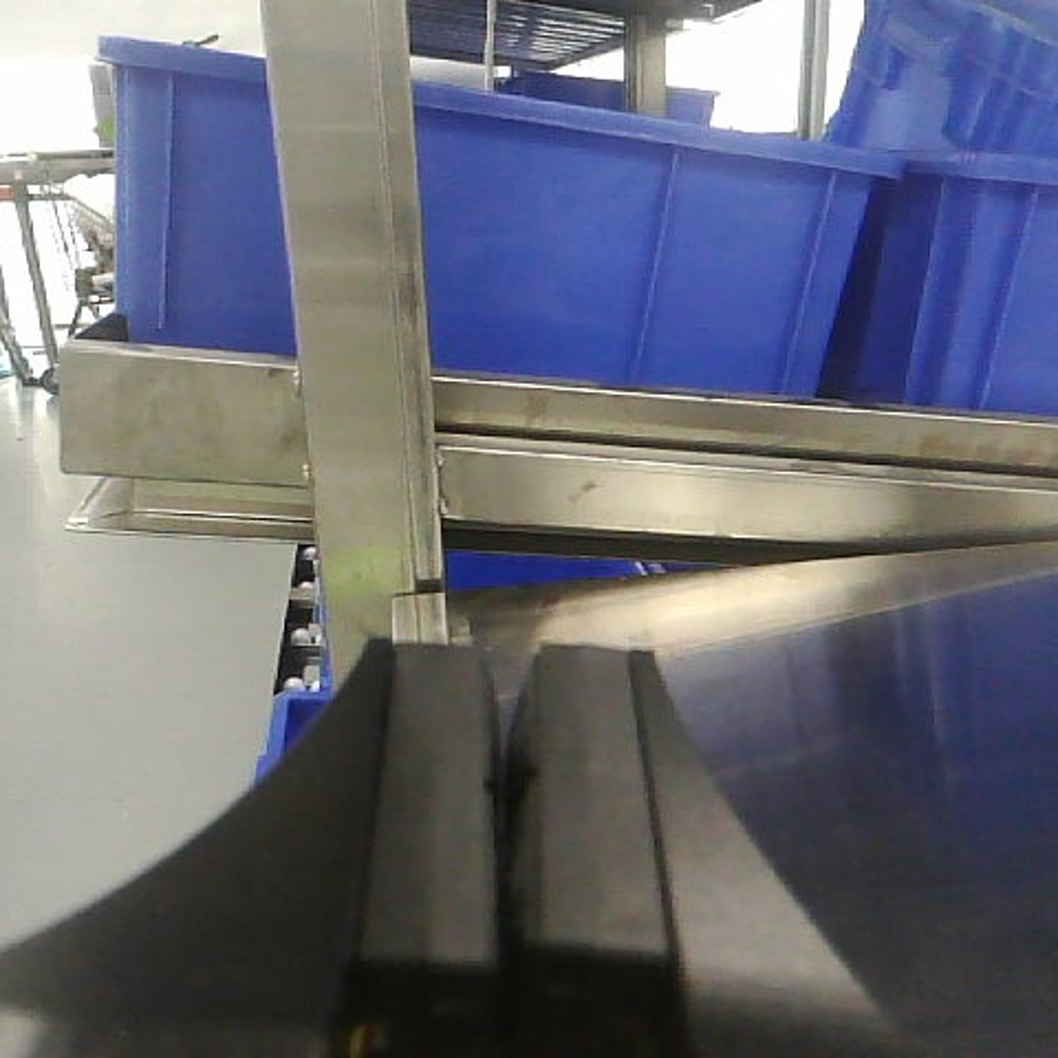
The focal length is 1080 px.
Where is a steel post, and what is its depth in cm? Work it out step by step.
Position in the image: (358, 309)
Edges: (298, 341), (425, 328)
Apparent span = sqrt((425 - 298)^2 + (341 - 328)^2) = 128 px
Actual span ≈ 5.7 cm
Depth = focal length * actual span / apparent span = 1080 * 5.7 / 128 = 48.1 cm
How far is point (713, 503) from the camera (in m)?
0.547
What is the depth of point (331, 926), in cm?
6.9
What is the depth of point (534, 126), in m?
0.591
